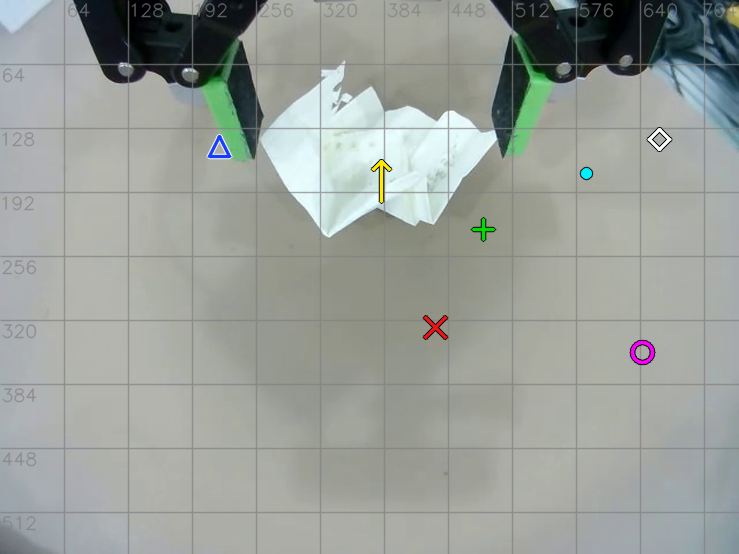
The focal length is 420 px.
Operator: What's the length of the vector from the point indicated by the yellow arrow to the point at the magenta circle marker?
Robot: The point indicated by the yellow arrow and the point at the magenta circle marker are 14.8 centimeters apart.
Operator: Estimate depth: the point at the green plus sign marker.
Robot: The point at the green plus sign marker appears at a camera distance of 18.2 centimeters.
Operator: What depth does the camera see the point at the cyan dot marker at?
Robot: The point at the cyan dot marker is at a depth of 19.1 centimeters.
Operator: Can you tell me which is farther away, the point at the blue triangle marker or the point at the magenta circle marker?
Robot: Between the point at the blue triangle marker and the point at the magenta circle marker, the greater distance from the camera belongs to the point at the blue triangle marker.
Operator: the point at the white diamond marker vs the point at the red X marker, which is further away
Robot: Seen from the camera, of the point at the white diamond marker and the point at the red X marker the further one is the point at the white diamond marker.
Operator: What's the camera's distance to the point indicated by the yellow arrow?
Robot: The camera is separated from the point indicated by the yellow arrow by 17.1 centimeters.
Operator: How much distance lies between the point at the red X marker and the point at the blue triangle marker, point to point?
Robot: The distance from the point at the red X marker to the point at the blue triangle marker is 13.6 centimeters.
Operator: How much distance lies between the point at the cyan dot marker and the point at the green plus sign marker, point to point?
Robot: The straight-line distance between the point at the cyan dot marker and the point at the green plus sign marker is 6.8 centimeters.
